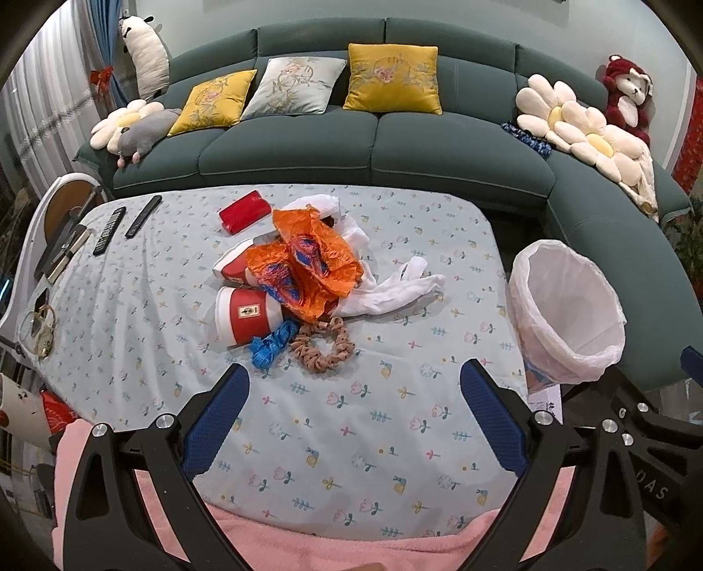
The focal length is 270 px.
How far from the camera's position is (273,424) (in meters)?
0.266

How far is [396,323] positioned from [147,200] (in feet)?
2.441

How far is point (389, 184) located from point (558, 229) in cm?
61.8

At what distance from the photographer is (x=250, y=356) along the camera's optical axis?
31.8 centimetres

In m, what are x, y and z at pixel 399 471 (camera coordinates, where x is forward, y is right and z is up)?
(0.232, 0.049, -0.197)

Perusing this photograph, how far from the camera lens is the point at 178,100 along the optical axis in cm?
111.3

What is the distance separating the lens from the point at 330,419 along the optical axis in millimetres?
272

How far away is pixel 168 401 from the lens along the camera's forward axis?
0.887ft

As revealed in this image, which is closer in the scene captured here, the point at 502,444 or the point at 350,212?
the point at 502,444

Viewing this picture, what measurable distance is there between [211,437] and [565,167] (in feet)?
4.105

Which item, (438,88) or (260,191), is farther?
(438,88)

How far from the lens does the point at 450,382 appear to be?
0.292m

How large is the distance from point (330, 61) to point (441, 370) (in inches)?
53.15

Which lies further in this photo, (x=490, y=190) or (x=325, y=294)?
(x=490, y=190)

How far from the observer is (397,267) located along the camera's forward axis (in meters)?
0.404

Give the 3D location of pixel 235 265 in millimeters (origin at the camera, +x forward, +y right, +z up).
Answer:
(370, -172, 29)

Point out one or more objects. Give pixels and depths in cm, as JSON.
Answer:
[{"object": "small blue plastic scrap", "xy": [270, 345], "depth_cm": 31.3}, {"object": "red-and-white paper cup", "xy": [244, 314], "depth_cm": 31.6}, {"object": "crumpled orange plastic bag", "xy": [308, 264], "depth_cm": 33.7}, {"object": "beige fabric scrunchie", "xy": [323, 345], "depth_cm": 33.0}, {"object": "white plastic bag", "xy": [387, 290], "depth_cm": 35.2}, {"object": "pale floral cloth", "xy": [374, 422], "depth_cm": 26.9}]

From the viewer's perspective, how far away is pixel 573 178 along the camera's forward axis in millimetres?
705
